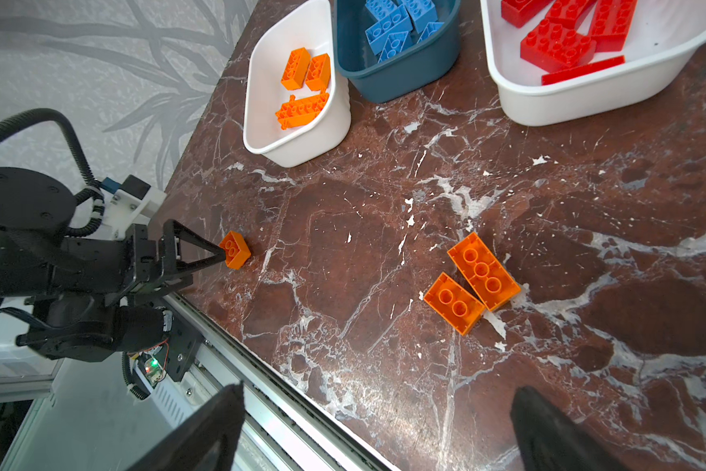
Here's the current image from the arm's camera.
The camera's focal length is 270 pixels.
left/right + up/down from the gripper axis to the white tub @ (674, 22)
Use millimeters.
Right: 276 mm, up: 142 mm.

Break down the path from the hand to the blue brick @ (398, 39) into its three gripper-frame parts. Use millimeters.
Right: 41 mm, up: 153 mm, forward: 406 mm.

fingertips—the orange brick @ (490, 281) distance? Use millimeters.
187 mm.

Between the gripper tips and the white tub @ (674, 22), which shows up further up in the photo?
The white tub @ (674, 22).

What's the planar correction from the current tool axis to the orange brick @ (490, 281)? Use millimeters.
Right: 108 mm, down: 53 mm.

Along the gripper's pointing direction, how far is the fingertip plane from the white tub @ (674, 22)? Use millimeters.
241 mm.

